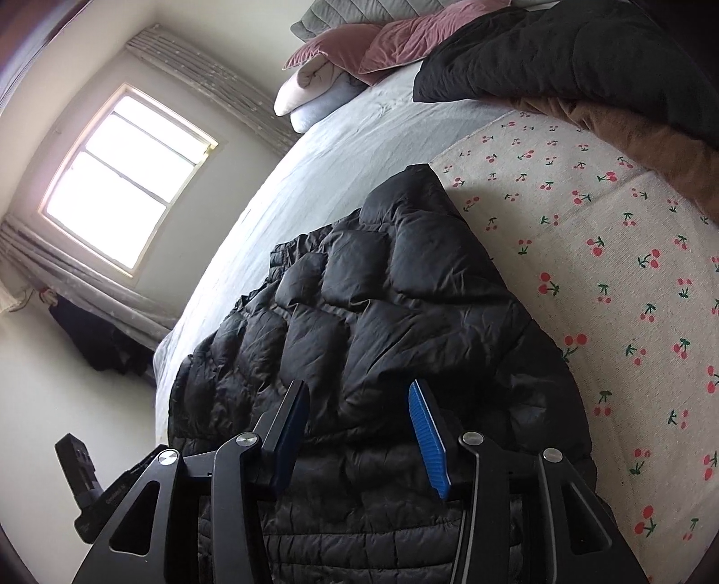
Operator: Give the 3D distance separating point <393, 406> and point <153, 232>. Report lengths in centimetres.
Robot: 254.3
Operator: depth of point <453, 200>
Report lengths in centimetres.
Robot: 23.1
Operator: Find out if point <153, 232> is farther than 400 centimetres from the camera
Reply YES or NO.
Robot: NO
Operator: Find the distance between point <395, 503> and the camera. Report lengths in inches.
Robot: 4.7
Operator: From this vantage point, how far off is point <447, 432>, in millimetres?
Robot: 80
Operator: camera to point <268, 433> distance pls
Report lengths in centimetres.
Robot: 8.1
